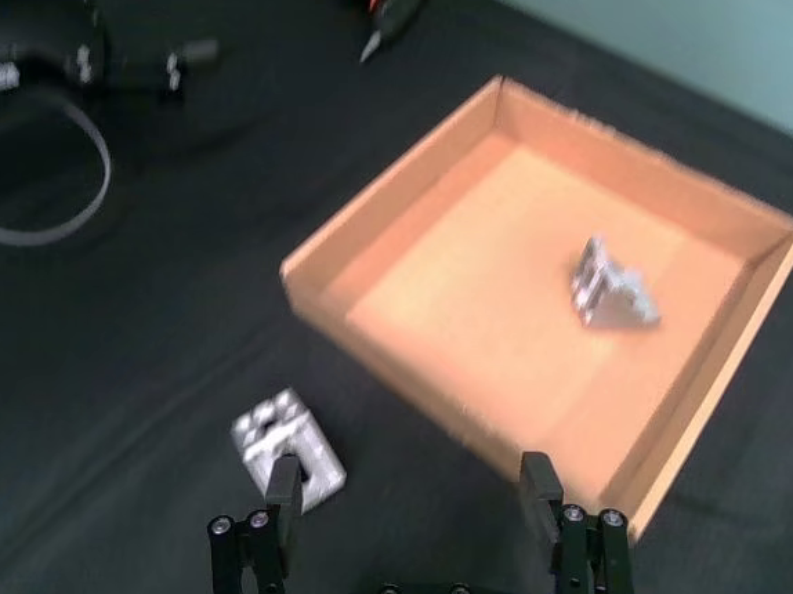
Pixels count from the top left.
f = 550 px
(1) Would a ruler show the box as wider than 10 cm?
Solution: Yep.
